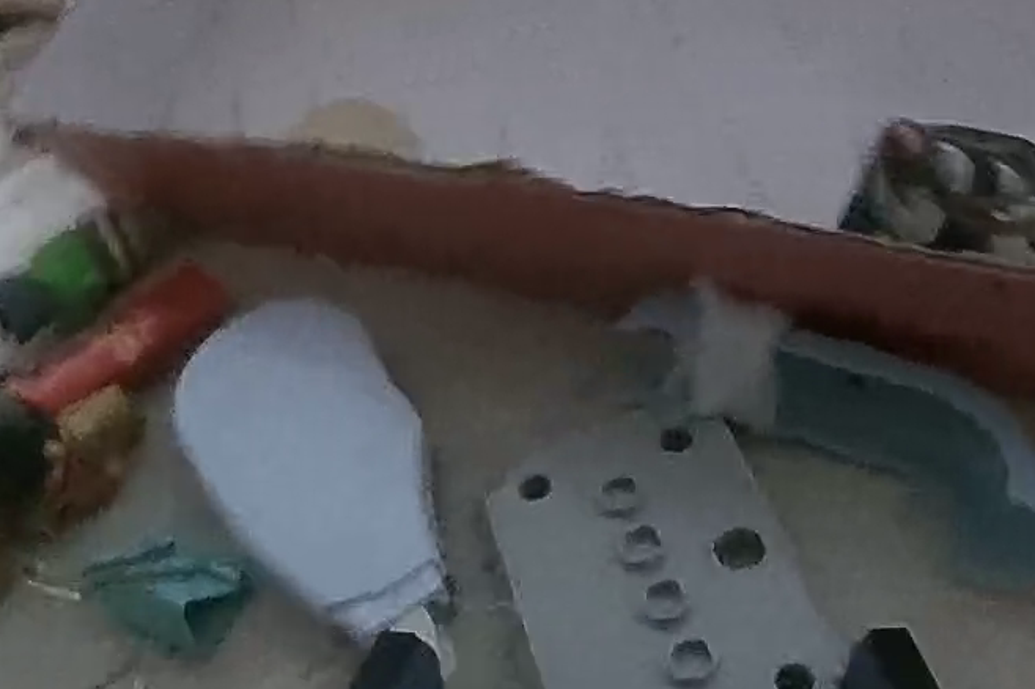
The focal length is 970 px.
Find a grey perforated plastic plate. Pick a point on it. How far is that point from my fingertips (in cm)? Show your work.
Where the fingertips would meet: at (656, 672), depth ≈ 12.9 cm
Grey perforated plastic plate: at (688, 664), depth ≈ 12.8 cm
Forward = object depth - fingertip depth = 12.8 - 12.9 = -0.1 cm
Right of the fingertips ≈ 0.4 cm
Down from the fingertips ≈ -0.2 cm
Distance = √(forward² + right² + down²) = √((-0.1)² + 0.4² + (-0.2)²) = 0.5 cm
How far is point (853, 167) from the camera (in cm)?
17.4
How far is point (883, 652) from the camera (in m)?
0.107
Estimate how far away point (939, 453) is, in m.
0.144
